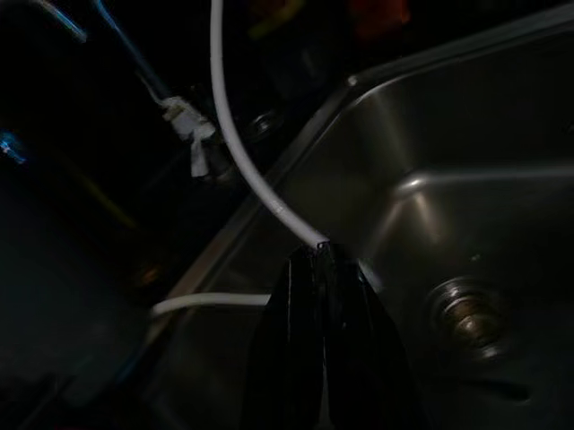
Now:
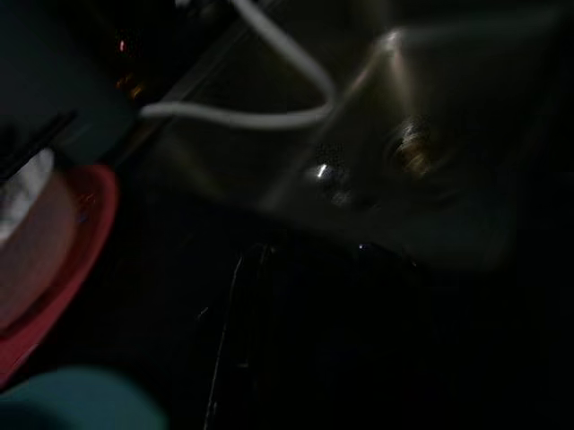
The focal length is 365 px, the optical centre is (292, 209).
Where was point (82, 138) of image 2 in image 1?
[73, 374]
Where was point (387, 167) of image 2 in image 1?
[436, 342]
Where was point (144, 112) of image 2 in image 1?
[154, 311]
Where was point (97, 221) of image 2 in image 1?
out of view
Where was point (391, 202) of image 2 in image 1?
[451, 395]
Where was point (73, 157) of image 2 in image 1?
[60, 399]
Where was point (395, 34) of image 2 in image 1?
[417, 178]
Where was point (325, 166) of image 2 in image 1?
hidden
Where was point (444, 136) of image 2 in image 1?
[497, 302]
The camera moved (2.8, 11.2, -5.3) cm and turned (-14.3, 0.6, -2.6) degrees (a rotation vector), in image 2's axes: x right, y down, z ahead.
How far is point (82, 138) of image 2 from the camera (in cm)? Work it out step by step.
In image 1: (73, 374)
Lens distortion: small
With the camera's turn undone = (73, 374) rotated by (14.3, -0.6, 2.6) degrees = (79, 265)
Parallax in y = 265 - 138 = 127 px
Pixels from centre = 265 - 209 = 56 px
Depth = (focal length * move down - pixels from centre * move ahead) / parallax = (365 * 11.2 - 56 * (-5.3)) / 127 = (4088 - (-296.8)) / 127 = 4384.8 / 127 = 34.5 cm
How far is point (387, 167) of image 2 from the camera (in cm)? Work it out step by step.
In image 1: (436, 342)
Lens distortion: small
With the camera's turn undone = (436, 342) rotated by (14.3, -0.6, 2.6) degrees = (420, 251)
Parallax in y = 251 - 167 = 84 px
Pixels from centre = 251 - 209 = 42 px
Depth = (focal length * move down - pixels from centre * move ahead) / parallax = (365 * 11.2 - 42 * (-5.3)) / 84 = (4088 - (-222.6)) / 84 = 4310.6 / 84 = 51.3 cm
